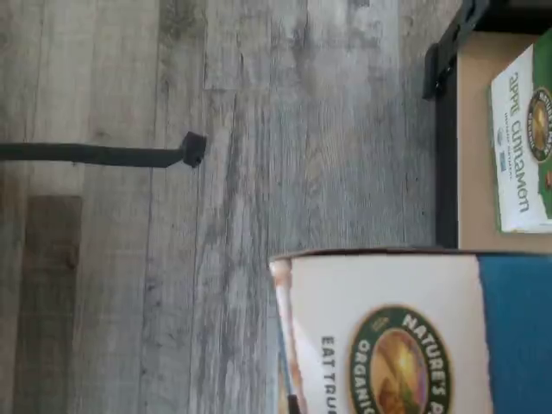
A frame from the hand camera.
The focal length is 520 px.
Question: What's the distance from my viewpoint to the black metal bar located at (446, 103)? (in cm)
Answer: 47.7 centimetres

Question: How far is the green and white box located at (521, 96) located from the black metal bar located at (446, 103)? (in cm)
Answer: 10.4 centimetres

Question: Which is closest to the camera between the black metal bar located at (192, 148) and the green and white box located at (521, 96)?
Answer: The green and white box

